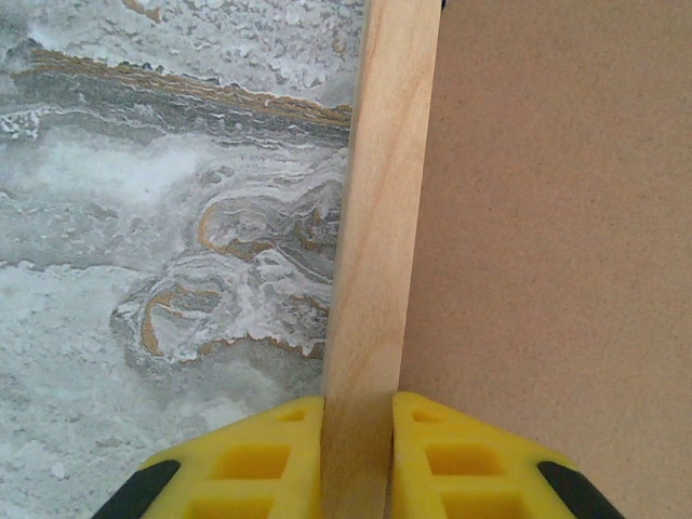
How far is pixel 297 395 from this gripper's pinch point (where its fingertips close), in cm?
1.7

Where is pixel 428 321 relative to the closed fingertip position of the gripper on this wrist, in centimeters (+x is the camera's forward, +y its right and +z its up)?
(1.0, 1.7, 2.0)

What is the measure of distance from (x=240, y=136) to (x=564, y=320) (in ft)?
0.298

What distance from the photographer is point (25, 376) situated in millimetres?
94

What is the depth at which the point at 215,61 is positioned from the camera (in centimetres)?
9.8

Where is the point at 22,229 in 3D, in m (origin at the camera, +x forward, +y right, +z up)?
(0.093, -0.073, 0.007)

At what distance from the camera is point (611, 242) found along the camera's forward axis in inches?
4.16

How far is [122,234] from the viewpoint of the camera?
0.096 metres

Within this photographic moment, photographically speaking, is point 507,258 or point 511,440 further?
point 507,258

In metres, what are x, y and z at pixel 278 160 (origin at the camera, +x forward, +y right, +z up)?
(0.100, -0.017, 0.024)

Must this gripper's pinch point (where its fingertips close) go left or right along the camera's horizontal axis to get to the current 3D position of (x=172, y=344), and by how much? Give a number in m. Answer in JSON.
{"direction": "left", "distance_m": 0.043}

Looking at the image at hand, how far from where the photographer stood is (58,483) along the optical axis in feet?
0.312

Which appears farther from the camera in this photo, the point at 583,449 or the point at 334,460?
the point at 583,449

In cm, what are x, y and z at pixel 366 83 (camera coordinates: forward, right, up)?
(8.5, 0.3, 3.6)

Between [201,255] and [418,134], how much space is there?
5.6cm

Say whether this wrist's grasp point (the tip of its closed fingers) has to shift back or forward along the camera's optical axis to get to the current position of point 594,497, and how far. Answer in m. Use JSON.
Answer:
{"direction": "back", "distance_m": 0.039}

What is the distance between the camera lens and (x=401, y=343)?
0.284 feet

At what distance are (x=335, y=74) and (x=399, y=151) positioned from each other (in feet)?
0.100

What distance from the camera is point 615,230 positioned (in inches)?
4.16

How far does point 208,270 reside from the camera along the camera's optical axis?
3.88 inches

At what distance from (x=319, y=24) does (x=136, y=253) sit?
6.9cm

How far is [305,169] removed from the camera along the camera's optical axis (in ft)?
0.332

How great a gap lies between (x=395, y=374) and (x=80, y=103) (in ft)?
0.299

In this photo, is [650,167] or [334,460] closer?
[334,460]

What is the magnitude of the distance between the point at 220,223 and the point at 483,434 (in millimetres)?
71
